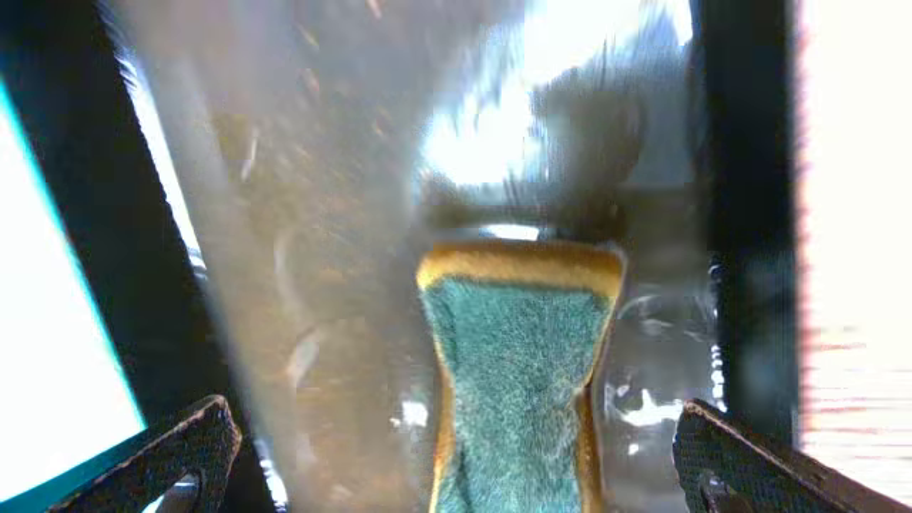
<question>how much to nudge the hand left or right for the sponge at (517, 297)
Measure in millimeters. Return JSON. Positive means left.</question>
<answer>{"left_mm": -17}</answer>
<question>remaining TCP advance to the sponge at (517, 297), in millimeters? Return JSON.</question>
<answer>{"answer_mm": 35}</answer>
